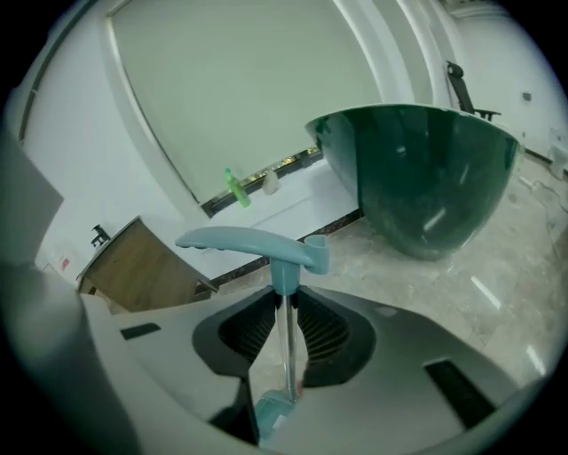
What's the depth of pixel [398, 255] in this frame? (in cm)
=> The depth is 60.4 cm.
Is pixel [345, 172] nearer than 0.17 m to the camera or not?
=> no
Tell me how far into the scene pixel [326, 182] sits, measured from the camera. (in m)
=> Pixel [326, 182] sits about 0.741 m away.
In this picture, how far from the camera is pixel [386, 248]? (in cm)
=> 67.0 cm, roughly.
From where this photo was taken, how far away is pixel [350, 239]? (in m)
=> The camera is 0.836 m from pixel [350, 239].
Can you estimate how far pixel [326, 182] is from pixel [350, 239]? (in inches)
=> Straight line: 15.8 in.
